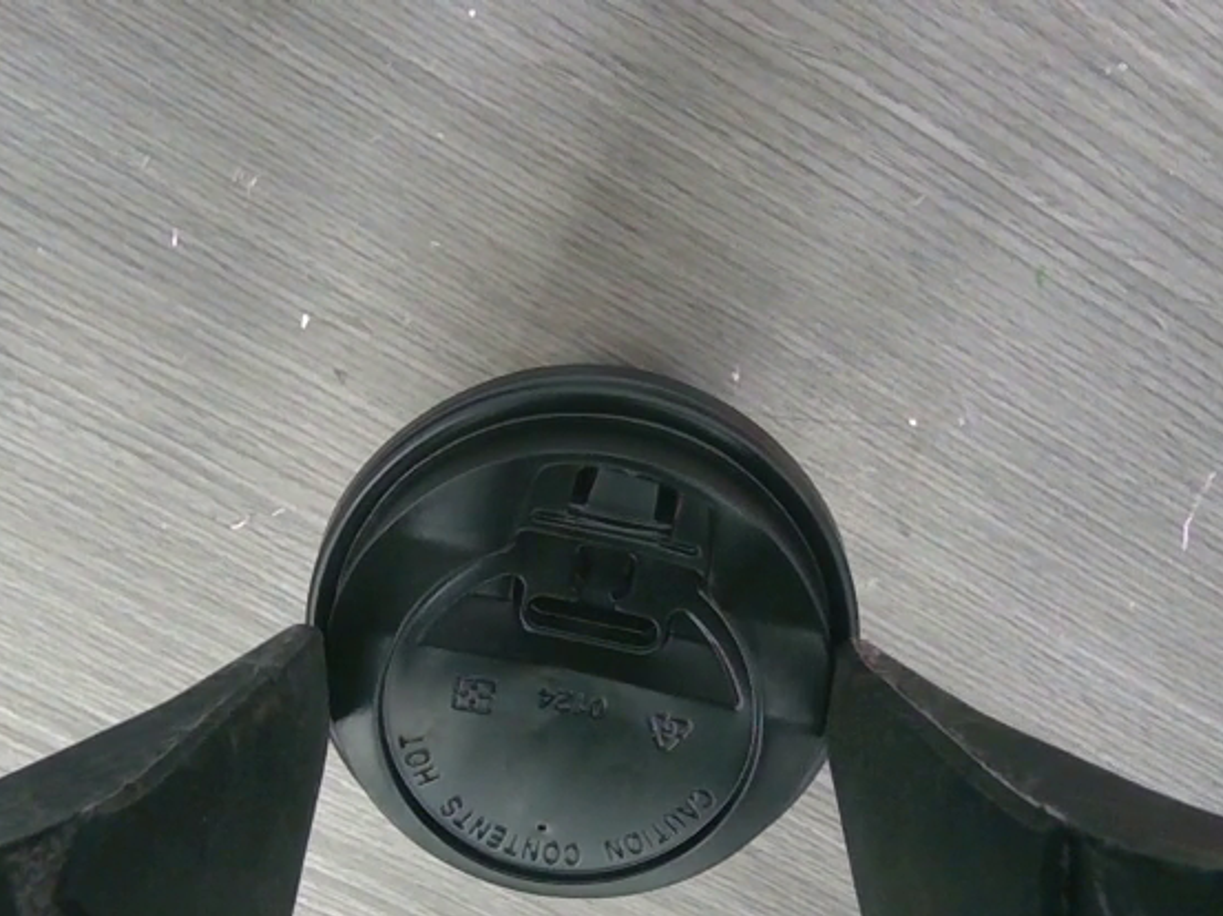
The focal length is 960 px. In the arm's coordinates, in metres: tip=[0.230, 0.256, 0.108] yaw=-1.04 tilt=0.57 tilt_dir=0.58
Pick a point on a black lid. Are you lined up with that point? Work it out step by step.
Black lid: at (584, 596)
Spot straight below the gripper: (577, 659)
Offset right in the picture ≈ 0.002 m
Offset up in the picture ≈ 0.014 m
Picture right, in the arm's axes = (cos(yaw), sin(yaw)) = (cos(-1.04), sin(-1.04)) = (0.506, -0.862)
Picture up, in the arm's axes = (-sin(yaw), cos(yaw)) = (0.862, 0.506)
Move = offset right × picture right + offset up × picture up = 0.002 × (0.506, -0.862) + 0.014 × (0.862, 0.506) = (0.013, 0.005) m
Goal = tip + move = (0.230, 0.256) + (0.013, 0.005) = (0.243, 0.261) m
Distance to move = √(0.013² + 0.005²) = 0.014 m
Lined up (within 0.02 m)? 0.014 < 0.02, so yes
